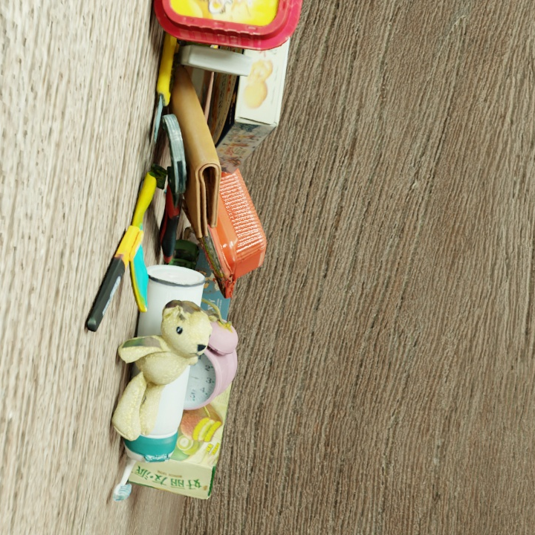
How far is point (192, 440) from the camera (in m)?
0.943
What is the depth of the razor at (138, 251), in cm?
61.1
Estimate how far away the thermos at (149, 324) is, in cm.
76.7
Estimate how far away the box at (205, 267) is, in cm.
107.6
